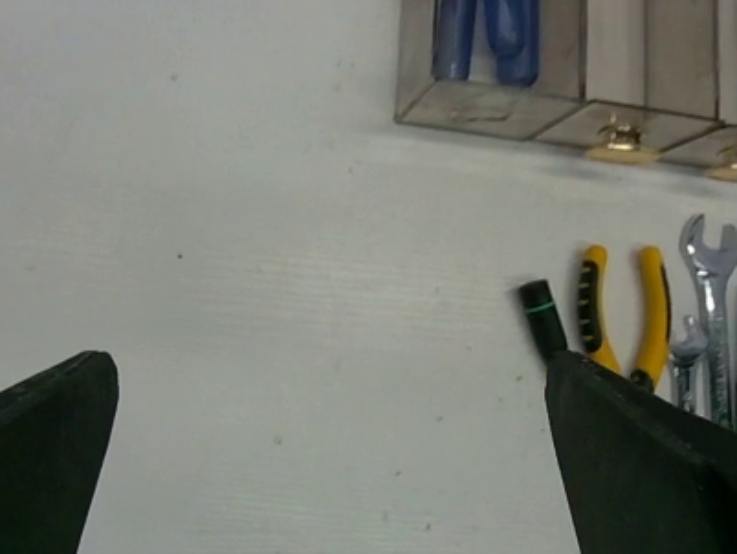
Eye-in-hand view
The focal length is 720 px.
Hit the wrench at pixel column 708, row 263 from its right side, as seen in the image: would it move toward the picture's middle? yes
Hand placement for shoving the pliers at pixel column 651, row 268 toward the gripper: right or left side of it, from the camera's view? right
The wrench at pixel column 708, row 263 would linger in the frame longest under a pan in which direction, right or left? right
